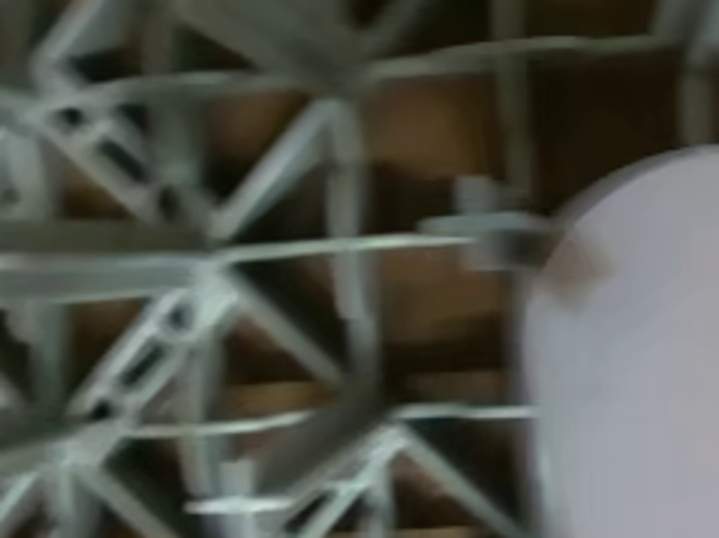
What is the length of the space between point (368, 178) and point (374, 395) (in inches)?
1.84

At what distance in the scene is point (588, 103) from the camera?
0.198m

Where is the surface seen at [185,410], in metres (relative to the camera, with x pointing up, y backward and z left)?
(-0.032, -0.228, 0.038)

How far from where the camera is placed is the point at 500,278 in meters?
0.207

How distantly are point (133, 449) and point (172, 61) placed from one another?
0.088 metres

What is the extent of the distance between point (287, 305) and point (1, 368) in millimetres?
70

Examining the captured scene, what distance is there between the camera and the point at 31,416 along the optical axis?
0.234 meters

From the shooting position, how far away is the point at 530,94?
0.201 meters

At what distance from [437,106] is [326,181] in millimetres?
30

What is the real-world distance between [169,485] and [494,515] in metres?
0.077

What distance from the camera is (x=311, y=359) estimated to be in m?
0.217

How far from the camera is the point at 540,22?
0.654 feet

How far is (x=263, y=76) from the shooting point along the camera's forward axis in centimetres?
21.5

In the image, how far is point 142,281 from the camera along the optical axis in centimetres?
22.3

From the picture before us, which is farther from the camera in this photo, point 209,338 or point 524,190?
point 209,338

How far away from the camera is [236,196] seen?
21.9 centimetres

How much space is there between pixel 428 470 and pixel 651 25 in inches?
4.13

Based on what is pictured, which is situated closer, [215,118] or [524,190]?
[524,190]

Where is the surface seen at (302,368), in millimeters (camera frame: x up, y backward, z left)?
(-22, -222, 12)

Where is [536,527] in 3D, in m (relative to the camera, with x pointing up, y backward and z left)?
(-0.056, -0.206, -0.038)
